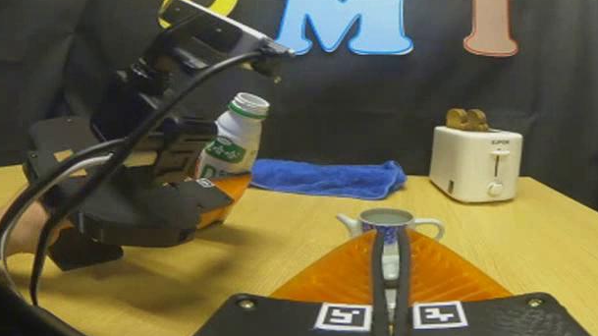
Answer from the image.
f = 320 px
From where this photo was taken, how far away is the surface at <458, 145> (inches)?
The camera sees the surface at <458, 145> at a depth of 19.7 inches.
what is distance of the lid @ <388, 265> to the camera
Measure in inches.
The lid @ <388, 265> sits 4.3 inches from the camera.
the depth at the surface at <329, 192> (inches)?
The surface at <329, 192> is at a depth of 23.3 inches.
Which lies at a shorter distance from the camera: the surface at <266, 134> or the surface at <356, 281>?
Checking the surface at <266, 134> against the surface at <356, 281>, the one with less depth is the surface at <356, 281>.
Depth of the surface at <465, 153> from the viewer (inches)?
The distance from the camera to the surface at <465, 153> is 18.8 inches.
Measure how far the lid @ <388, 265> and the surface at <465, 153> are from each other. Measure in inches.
The Euclidean distance from the lid @ <388, 265> to the surface at <465, 153> measures 17.7 inches.
